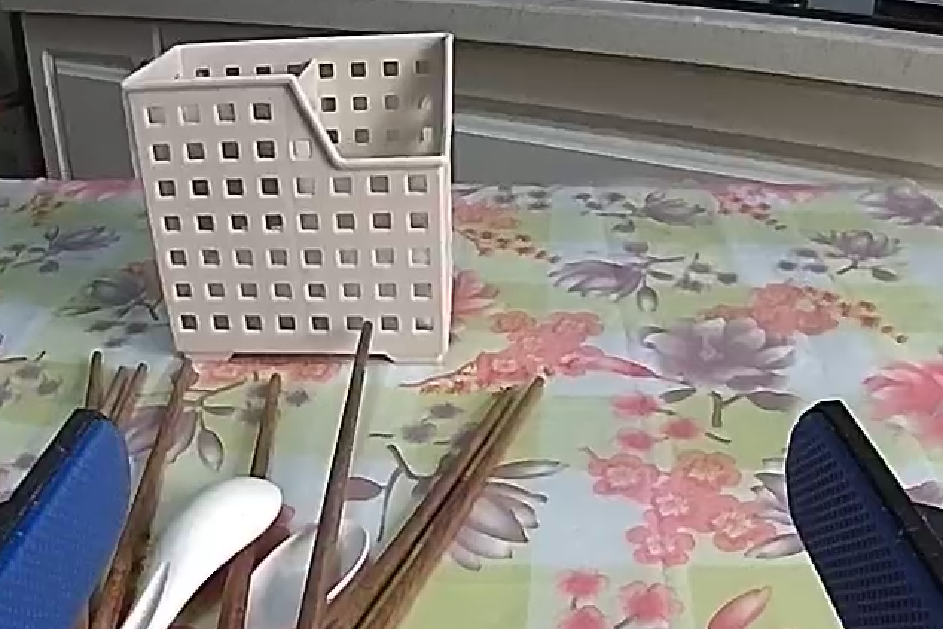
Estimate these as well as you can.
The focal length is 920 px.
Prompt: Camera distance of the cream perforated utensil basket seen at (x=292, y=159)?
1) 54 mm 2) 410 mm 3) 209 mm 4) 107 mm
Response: 2)

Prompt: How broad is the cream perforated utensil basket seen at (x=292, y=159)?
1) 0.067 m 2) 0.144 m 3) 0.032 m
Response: 2)

